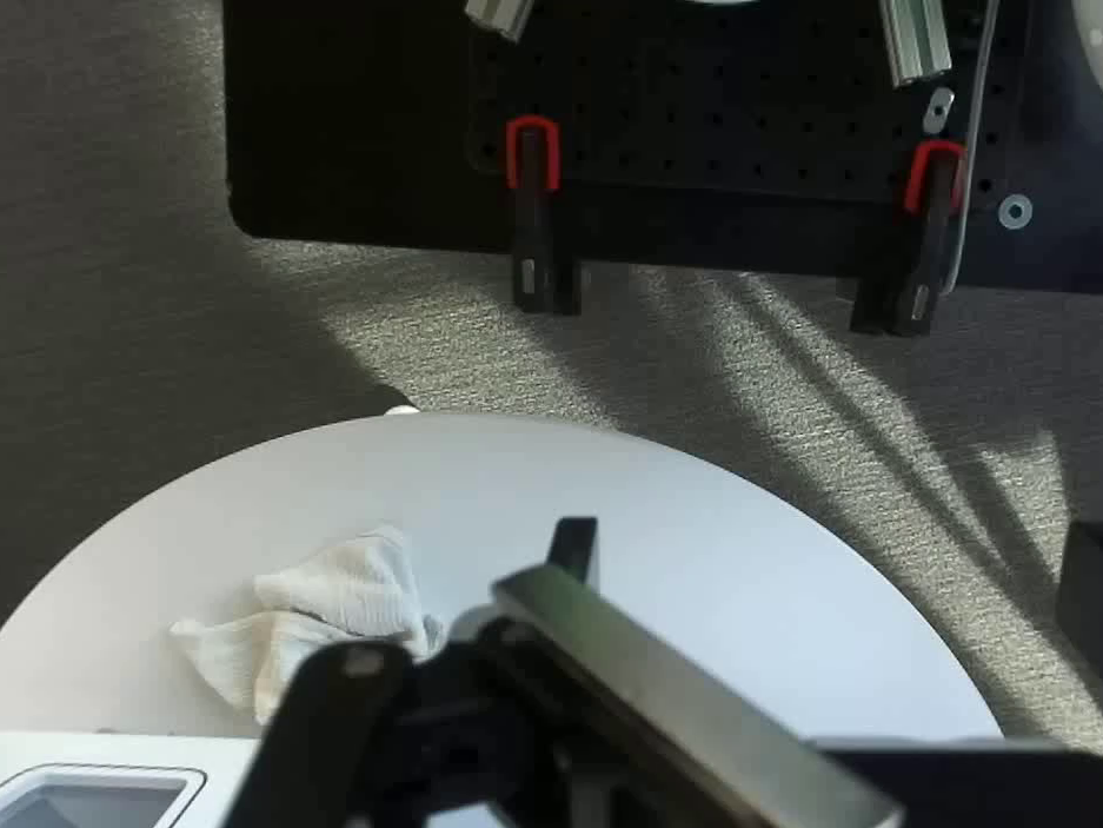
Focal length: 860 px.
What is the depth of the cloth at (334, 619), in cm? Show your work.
Real span ~ 18.7 cm
Edges: (200, 675), (415, 586)
Span in pixels = sqrt((415 - 200)**2 + (675 - 586)**2) = 233 px
Distance = focal length * real span / span in pixels = 860 * 18.7 / 233 = 69.0 cm
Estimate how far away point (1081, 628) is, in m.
0.155
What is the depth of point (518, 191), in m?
0.475
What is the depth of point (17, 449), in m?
1.466
